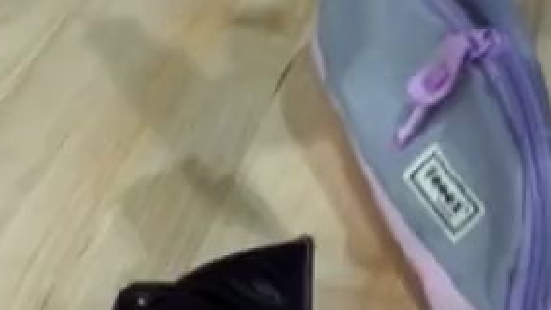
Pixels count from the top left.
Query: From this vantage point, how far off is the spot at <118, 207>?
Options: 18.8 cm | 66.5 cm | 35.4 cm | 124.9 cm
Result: 35.4 cm
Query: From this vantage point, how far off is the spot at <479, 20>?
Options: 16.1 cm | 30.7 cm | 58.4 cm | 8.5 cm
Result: 30.7 cm
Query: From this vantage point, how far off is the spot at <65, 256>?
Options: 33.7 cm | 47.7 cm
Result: 33.7 cm
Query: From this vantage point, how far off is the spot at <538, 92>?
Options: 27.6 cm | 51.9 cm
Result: 27.6 cm
